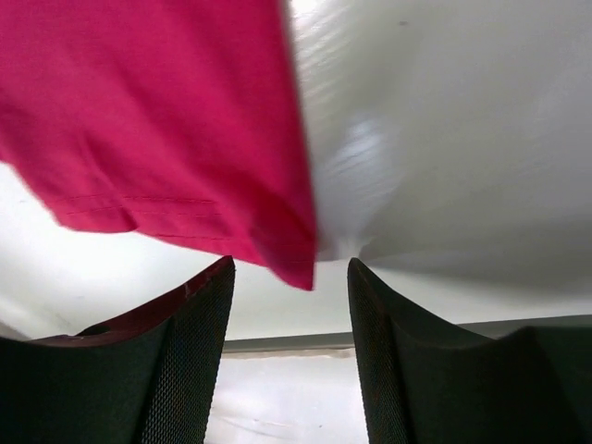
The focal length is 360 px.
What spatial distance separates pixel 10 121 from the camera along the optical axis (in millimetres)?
151

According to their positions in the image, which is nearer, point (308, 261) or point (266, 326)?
point (308, 261)

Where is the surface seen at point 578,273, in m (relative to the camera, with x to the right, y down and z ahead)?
(0.090, 0.018, 0.118)

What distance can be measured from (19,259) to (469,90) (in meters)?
0.37

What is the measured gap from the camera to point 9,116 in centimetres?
15.0

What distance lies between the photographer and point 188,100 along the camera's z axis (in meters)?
0.12

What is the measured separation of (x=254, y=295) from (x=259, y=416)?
0.858 ft

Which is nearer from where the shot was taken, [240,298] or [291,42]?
[291,42]

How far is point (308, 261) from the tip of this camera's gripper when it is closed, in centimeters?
0.9

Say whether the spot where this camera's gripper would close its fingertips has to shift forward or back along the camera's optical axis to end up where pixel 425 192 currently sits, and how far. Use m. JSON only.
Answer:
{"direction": "back", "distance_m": 0.033}

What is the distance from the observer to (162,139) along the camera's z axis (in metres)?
0.13

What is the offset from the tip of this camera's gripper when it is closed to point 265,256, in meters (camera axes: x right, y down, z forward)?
(-0.011, -0.003, 0.007)

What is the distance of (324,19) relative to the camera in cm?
9.0

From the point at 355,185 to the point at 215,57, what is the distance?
0.194ft

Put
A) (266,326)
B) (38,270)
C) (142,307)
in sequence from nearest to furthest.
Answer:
1. (142,307)
2. (266,326)
3. (38,270)

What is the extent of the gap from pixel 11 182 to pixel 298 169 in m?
0.19

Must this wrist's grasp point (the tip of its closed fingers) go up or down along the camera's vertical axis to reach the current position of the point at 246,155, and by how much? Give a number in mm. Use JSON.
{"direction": "up", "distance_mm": 41}

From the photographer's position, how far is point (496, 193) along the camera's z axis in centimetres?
10.8

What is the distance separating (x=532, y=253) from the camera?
119 mm

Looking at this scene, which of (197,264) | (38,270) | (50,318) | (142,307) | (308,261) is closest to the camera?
(142,307)

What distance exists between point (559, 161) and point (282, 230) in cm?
9.5

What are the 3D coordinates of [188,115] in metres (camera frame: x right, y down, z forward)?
(-0.039, -0.035, 0.122)

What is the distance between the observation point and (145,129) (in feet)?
0.44

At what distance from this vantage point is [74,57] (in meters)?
0.12

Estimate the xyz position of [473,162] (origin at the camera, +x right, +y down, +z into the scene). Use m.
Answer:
(0.048, -0.016, 0.103)

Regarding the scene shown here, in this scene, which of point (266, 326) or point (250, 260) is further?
point (266, 326)

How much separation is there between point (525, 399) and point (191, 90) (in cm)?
11.4
